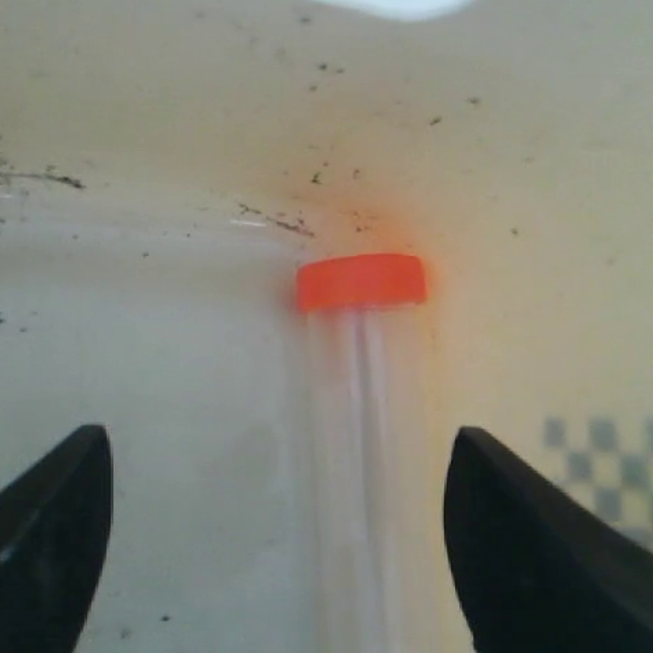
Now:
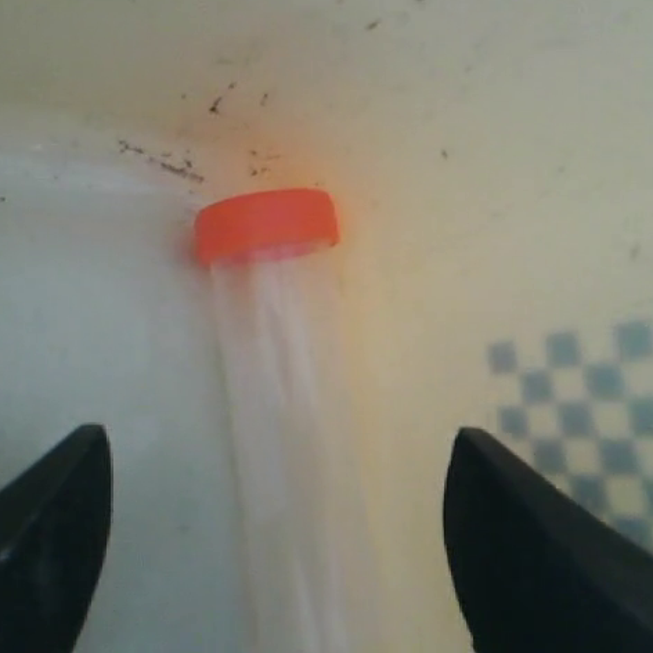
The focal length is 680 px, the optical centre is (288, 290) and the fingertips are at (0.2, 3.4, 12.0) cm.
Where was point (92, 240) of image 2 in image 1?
[215, 288]
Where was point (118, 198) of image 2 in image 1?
[241, 254]
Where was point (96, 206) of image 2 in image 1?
[222, 260]
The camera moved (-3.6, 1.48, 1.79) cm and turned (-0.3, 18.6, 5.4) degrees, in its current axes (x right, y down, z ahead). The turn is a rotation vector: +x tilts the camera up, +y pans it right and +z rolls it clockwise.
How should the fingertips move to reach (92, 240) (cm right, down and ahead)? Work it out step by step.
Same point in image 1: (215, 288)
Lens distortion: small
Without the rotation = (215, 288) rotated by (0.3, -18.6, -5.4) degrees = (-25, 303)
Disparity in x = -25 − 92 = -117 px
Pixels from centre = -25 − 288 = -313 px
Depth = (focal length × move right − pixels from centre × move ahead) ÷ disparity = (680 × (-3.6) − (-313) × 1.79) ÷ (-117) = (-2448 − (-560.27)) ÷ (-117) = -1887.73 ÷ (-117) = 16.1 cm
Right of the camera = (x − centre x) × depth ÷ focal length = (92 − 288) × 16.1 ÷ 680 = -4.6 cm
Down from the camera = (y − centre y) × depth ÷ focal length = (240 − 290) × 16.1 ÷ 680 = -1.2 cm
From the fingertips = (right, down, depth) − fingertips = (-4.6, -1.2, 16.1) − (0.2, 3.4, 12.0) = (-4.8, -4.6, 4.1) cm
Between the fingers? no
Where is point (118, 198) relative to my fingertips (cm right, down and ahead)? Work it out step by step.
Same point in image 1: (241, 254)
Lens distortion: small
Without the rotation = (241, 254) rotated by (0.3, -18.6, -5.4) degrees = (2, 263)
Disparity in x = 2 − 118 = -116 px
Pixels from centre = 2 − 288 = -286 px
Depth = (focal length × move right − pixels from centre × move ahead) ÷ disparity = (680 × (-3.6) − (-286) × 1.79) ÷ (-116) = (-2448 − (-511.94)) ÷ (-116) = -1936.06 ÷ (-116) = 16.7 cm
Right of the camera = (x − centre x) × depth ÷ focal length = (118 − 288) × 16.7 ÷ 680 = -4.2 cm
Down from the camera = (y − centre y) × depth ÷ focal length = (198 − 290) × 16.7 ÷ 680 = -2.3 cm
From the fingertips = (right, down, depth) − fingertips = (-4.2, -2.3, 16.7) − (0.2, 3.4, 12.0) = (-4.4, -5.7, 4.7) cm
Between the fingers? no
